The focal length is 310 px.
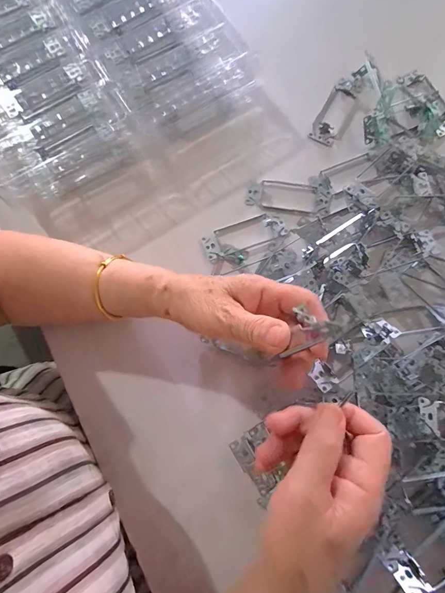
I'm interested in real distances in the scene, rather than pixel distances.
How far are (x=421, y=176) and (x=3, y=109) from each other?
52.2 cm

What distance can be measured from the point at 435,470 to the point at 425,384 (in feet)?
0.26

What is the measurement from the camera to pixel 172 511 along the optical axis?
1.084ft

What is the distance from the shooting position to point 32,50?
401 mm

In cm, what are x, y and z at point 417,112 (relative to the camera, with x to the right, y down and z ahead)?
(25.9, -24.5, 40.9)

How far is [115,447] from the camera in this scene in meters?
0.35

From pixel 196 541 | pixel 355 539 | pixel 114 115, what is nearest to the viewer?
pixel 355 539

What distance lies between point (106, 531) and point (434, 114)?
1.900 feet

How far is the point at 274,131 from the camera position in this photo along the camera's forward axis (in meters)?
0.41

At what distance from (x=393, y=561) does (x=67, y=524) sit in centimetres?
28.7

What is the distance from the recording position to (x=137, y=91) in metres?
0.40

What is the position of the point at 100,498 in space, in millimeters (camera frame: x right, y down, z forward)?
(-101, 167, 259)

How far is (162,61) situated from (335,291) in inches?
14.48

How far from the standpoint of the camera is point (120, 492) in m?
0.33

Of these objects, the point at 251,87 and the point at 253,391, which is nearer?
the point at 253,391

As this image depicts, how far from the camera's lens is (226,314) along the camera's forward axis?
248 millimetres

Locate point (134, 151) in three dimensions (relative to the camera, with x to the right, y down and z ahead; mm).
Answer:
(-114, -187, 401)

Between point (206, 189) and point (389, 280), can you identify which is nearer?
point (389, 280)

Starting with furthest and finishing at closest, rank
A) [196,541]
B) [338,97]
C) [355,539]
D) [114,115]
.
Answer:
[338,97] > [114,115] > [196,541] > [355,539]

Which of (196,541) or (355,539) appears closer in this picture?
(355,539)

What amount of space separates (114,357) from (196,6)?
1.474ft

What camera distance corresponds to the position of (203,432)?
34.8 centimetres

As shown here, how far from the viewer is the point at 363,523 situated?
20.7 cm
